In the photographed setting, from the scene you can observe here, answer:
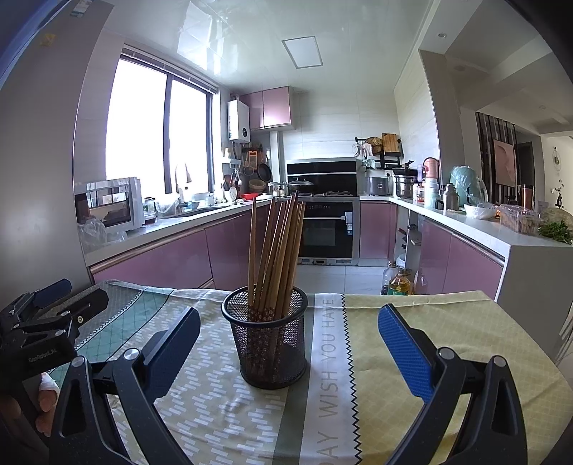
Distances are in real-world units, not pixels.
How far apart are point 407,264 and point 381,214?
78.1 centimetres

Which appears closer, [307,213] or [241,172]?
[307,213]

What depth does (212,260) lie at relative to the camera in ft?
4.098

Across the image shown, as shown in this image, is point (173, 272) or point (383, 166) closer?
point (173, 272)

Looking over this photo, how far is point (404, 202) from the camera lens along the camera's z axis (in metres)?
1.491

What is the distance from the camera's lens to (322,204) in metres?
2.310

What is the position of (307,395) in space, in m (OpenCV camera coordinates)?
(0.021, 0.158, 0.195)

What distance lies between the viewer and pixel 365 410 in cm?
16.5

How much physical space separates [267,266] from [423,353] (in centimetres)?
21.2

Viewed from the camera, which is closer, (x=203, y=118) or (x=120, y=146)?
(x=120, y=146)

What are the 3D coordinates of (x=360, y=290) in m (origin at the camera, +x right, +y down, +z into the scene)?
(0.637, 0.385, 1.854)

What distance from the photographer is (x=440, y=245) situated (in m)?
0.883

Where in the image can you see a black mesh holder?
(265, 343)

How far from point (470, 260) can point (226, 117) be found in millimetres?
2648

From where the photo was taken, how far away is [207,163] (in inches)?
88.15

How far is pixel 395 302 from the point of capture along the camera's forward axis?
345 millimetres

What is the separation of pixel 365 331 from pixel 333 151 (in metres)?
2.722

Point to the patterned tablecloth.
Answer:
(412,322)

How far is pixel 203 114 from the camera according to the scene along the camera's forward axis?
6.686 feet
